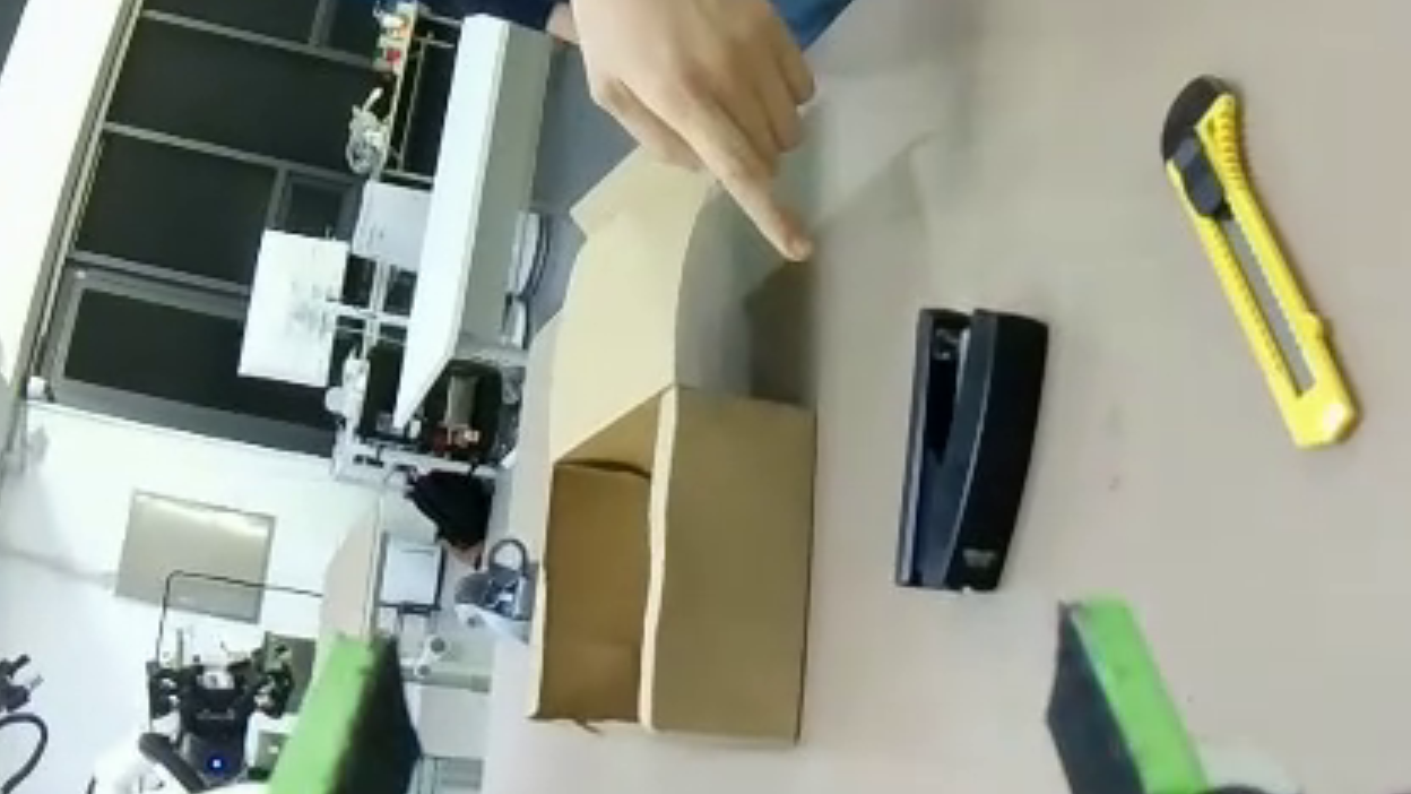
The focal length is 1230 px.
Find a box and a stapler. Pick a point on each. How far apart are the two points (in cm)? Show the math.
Box: at (690, 554), depth ≈ 61.3 cm
Stapler: at (975, 446), depth ≈ 46.9 cm
Gap in the image plane ≈ 13.1 cm
Depth gap = 61.3 - 46.9 = 14.4 cm
Distance = sqrt(gap in the image plane^2 + depth gap^2) = sqrt(13.1^2 + 14.4^2) = 19.5 cm
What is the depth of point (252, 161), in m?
6.48
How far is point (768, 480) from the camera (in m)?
0.64
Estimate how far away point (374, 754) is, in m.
0.12
